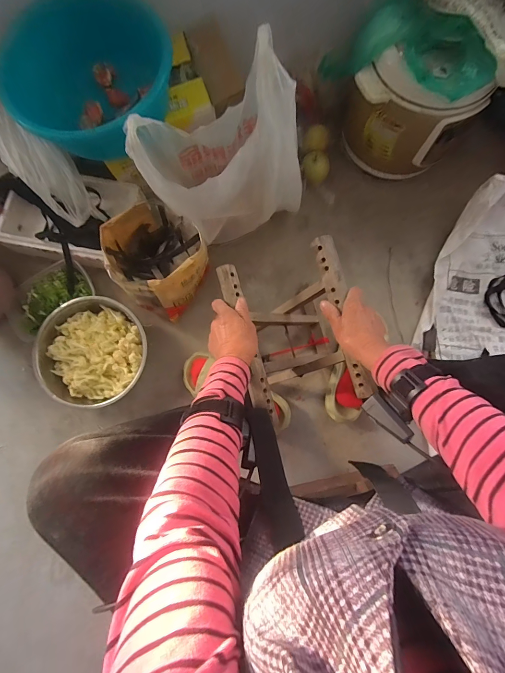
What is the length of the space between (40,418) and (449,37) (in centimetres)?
116.4

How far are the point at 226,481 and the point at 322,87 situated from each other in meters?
0.916

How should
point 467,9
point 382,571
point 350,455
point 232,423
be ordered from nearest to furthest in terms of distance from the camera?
1. point 382,571
2. point 232,423
3. point 467,9
4. point 350,455

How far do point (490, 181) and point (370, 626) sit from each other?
0.851 metres

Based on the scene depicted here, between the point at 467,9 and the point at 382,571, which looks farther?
the point at 467,9

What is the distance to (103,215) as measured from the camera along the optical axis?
77.3 cm

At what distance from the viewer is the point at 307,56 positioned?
0.780 meters

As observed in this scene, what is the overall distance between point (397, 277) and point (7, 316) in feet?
3.114

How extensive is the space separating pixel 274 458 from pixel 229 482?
0.077 metres

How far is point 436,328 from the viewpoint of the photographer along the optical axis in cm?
78.2

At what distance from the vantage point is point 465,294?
0.789 metres

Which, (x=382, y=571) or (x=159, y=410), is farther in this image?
(x=159, y=410)

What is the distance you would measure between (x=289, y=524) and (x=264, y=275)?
2.034 ft

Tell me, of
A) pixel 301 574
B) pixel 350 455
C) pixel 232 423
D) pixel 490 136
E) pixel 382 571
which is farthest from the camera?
pixel 490 136

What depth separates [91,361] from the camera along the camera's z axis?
29.13 inches

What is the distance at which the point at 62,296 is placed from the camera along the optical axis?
0.789 meters

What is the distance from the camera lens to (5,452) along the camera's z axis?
2.553 feet

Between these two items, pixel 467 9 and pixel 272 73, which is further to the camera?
pixel 467 9

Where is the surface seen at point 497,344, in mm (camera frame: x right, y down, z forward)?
(572, 20, 761)

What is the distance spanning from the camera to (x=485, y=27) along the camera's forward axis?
0.523 meters

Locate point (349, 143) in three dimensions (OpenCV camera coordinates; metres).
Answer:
(0.248, -0.495, 0.833)

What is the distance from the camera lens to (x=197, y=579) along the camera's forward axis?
0.752 ft

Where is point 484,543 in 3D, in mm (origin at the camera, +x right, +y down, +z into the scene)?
(138, 123, 194)
